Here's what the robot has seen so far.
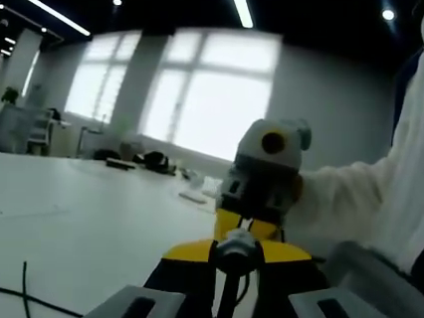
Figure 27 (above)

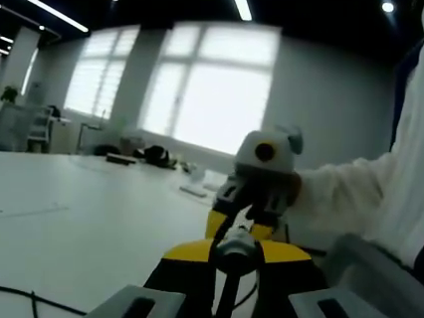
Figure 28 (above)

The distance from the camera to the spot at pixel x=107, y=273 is 0.34 meters.
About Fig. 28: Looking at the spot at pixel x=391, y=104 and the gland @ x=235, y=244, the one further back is the spot at pixel x=391, y=104.
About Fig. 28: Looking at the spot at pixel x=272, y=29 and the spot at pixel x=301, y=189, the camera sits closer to the spot at pixel x=301, y=189.
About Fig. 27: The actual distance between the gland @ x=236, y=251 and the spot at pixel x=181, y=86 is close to 2.79 meters.
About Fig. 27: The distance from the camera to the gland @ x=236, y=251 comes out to 0.10 meters.
